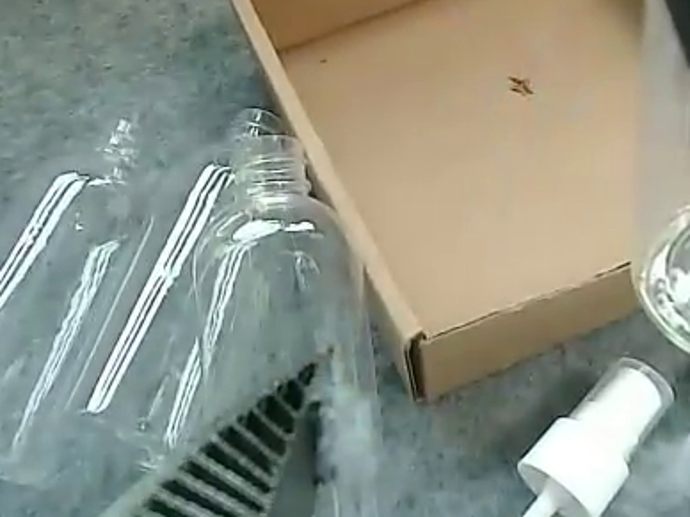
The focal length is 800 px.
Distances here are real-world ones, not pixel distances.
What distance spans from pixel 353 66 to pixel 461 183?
0.066 m

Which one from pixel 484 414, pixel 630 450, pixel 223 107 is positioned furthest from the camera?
pixel 223 107

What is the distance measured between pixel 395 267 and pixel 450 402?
0.047 meters

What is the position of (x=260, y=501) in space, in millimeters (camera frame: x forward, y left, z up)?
(97, 10, -29)

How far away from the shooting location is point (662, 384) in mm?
206

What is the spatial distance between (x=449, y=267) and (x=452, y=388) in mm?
40

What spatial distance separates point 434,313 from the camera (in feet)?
0.783

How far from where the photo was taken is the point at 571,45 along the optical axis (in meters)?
0.287

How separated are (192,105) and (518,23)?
12.4 cm

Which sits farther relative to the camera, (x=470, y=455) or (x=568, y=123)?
(x=568, y=123)

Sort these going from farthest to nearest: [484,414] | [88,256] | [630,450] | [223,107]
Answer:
[223,107] > [88,256] > [484,414] > [630,450]

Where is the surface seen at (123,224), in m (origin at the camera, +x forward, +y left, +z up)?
(0.272, 0.074, 0.011)

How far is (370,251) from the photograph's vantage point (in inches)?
8.13

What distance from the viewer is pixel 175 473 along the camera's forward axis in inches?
3.98

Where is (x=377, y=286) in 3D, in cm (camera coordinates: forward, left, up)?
(20.0, -0.8, -0.7)

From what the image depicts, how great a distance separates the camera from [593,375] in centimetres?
22.4

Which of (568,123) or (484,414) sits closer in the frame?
(484,414)

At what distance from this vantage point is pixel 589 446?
195 mm

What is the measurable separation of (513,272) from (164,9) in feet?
0.594

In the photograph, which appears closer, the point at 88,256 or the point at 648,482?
the point at 648,482

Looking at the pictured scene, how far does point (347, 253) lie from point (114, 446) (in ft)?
0.298

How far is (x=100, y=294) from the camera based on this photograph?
0.259 meters

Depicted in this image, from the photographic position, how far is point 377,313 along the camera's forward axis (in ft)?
0.710
